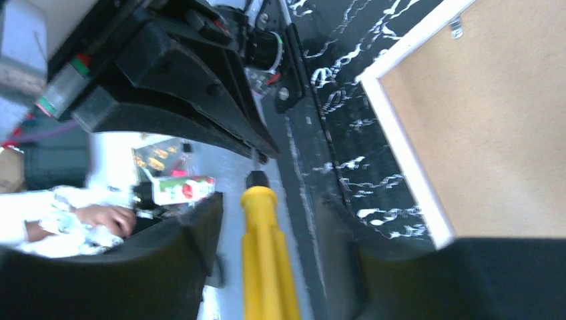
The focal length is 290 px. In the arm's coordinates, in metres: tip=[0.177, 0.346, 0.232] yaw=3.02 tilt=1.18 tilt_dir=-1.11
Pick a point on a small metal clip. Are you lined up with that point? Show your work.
Small metal clip: pixel (456, 29)
Where the gripper would land if lowered vertically: (268, 197)
Offset right in the picture ~ 0.014 m
Offset up in the picture ~ 0.138 m
Picture right, in the arm's axes = (cos(yaw), sin(yaw)) = (cos(3.02), sin(3.02)) = (-0.993, 0.121)
Picture up, in the arm's axes = (-sin(yaw), cos(yaw)) = (-0.121, -0.993)
Move = offset right * picture right + offset up * picture up = 0.014 * (-0.993, 0.121) + 0.138 * (-0.121, -0.993) = (-0.031, -0.135) m
New position = tip + move = (0.177, 0.346) + (-0.031, -0.135) = (0.146, 0.211) m
Distance to move = sqrt((-0.031)**2 + (-0.135)**2) = 0.139 m
Lined up (within 0.02 m)? 0.139 >= 0.02, so no
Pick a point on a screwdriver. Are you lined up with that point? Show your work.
Screwdriver: pixel (269, 296)
Where the gripper would land if lowered vertically: (268, 197)
Offset right in the picture ~ 0.038 m
Offset up in the picture ~ -0.031 m
Picture right, in the arm's axes = (cos(yaw), sin(yaw)) = (cos(3.02), sin(3.02)) = (-0.993, 0.121)
Picture up, in the arm's axes = (-sin(yaw), cos(yaw)) = (-0.121, -0.993)
Move = offset right * picture right + offset up * picture up = 0.038 * (-0.993, 0.121) + (-0.031) * (-0.121, -0.993) = (-0.034, 0.035) m
New position = tip + move = (0.177, 0.346) + (-0.034, 0.035) = (0.143, 0.381) m
Distance to move = sqrt((-0.034)**2 + 0.035**2) = 0.049 m
Lined up (within 0.02 m)? 0.049 >= 0.02, so no
